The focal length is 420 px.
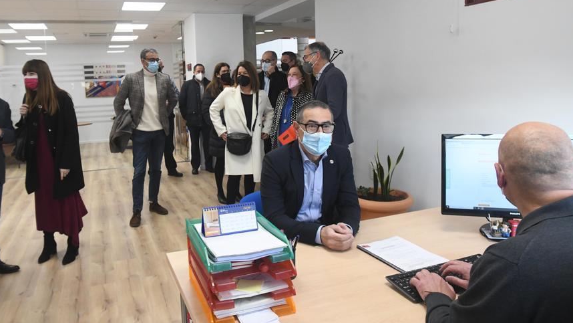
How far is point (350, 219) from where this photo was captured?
207 cm

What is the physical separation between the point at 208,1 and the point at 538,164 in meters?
5.54

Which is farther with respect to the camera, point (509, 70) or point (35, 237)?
point (35, 237)

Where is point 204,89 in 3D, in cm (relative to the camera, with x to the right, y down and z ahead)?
(-127, -111, 637)

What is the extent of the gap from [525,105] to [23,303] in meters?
3.64

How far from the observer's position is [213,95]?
5.54 m

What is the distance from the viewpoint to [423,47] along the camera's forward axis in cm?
385

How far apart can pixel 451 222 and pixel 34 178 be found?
280cm

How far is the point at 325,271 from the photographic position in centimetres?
159

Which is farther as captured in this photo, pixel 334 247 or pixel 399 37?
pixel 399 37

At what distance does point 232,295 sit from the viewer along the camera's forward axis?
1.24 meters

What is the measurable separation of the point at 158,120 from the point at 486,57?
2.91 m

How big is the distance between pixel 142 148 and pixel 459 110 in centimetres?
290

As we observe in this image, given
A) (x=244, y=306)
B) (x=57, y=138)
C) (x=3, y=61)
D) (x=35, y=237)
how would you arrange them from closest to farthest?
(x=244, y=306) → (x=57, y=138) → (x=35, y=237) → (x=3, y=61)

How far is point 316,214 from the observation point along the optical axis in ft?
7.03

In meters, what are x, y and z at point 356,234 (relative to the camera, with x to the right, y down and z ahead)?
(0.32, 0.33, 1.98)

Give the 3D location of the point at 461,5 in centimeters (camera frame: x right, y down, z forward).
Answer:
(137, -123, 347)

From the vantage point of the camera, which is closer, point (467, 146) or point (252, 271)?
point (252, 271)

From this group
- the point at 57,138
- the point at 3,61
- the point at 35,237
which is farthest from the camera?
the point at 3,61

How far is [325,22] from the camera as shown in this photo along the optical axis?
530 centimetres

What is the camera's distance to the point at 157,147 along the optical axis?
13.9ft

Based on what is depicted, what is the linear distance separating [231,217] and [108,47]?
343 inches

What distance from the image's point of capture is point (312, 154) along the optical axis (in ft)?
6.80
